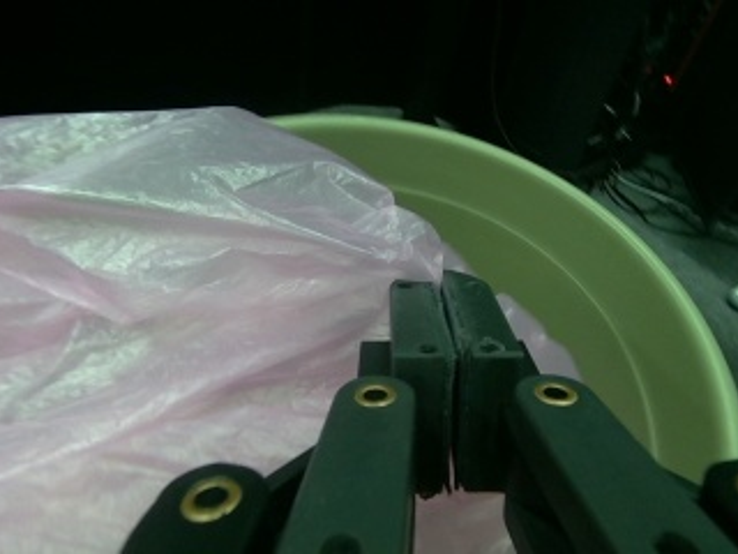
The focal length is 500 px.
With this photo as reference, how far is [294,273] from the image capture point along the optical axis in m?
0.139

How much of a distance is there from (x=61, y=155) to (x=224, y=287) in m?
0.066

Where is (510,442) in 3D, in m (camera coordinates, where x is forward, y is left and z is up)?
(0.074, -0.021, -0.025)

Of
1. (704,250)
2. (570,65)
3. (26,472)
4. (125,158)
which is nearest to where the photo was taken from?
(26,472)

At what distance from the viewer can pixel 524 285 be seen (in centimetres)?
23.1

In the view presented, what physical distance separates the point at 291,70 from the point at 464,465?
1382 millimetres

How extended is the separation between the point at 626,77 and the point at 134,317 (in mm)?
1797

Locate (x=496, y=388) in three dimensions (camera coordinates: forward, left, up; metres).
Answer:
(0.078, -0.020, -0.018)

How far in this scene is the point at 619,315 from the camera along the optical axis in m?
0.194

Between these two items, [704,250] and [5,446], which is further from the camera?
[704,250]

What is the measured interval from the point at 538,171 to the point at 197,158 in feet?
0.455

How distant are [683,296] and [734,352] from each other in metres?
1.415

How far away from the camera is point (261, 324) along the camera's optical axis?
0.137 m

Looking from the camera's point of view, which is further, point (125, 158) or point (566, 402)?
point (125, 158)

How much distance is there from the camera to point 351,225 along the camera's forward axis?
14.4 cm

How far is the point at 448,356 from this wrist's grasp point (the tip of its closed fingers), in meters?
0.031

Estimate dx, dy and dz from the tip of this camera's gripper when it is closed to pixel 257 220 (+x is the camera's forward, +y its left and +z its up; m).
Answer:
(0.031, 0.046, 0.022)

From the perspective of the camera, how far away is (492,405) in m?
0.079

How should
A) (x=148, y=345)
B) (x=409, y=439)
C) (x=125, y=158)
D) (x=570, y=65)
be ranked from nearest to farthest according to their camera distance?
(x=409, y=439)
(x=148, y=345)
(x=125, y=158)
(x=570, y=65)

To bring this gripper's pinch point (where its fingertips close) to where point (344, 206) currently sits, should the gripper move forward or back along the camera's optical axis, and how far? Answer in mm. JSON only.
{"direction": "forward", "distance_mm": 36}

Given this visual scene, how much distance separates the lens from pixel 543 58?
1355 mm

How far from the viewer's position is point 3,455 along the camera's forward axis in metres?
0.111

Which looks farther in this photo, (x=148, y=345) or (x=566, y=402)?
(x=148, y=345)

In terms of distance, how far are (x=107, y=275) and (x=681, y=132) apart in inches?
77.82

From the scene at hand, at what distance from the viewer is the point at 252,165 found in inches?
6.25

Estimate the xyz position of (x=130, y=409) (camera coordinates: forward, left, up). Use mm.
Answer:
(122, 57, -32)

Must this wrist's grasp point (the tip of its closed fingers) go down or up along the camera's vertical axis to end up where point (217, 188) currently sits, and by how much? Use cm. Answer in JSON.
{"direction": "up", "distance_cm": 3.3}
